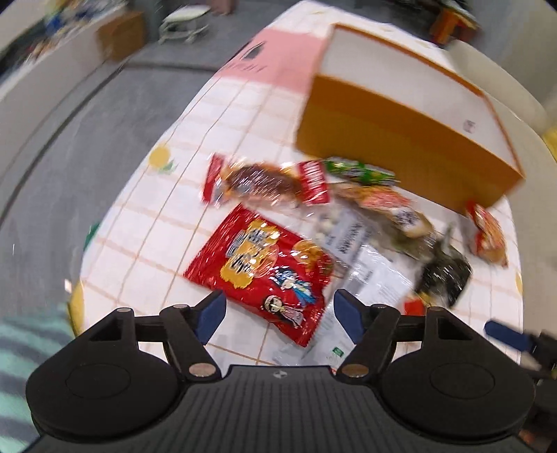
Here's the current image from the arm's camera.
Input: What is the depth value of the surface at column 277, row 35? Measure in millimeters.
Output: About 471 mm
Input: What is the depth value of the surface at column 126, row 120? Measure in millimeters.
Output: About 826 mm
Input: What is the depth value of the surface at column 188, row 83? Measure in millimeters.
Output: About 952 mm
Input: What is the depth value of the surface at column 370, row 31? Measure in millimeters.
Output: About 596 mm
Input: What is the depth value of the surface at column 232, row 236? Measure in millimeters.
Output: About 233 mm
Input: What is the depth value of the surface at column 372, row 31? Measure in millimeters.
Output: About 599 mm
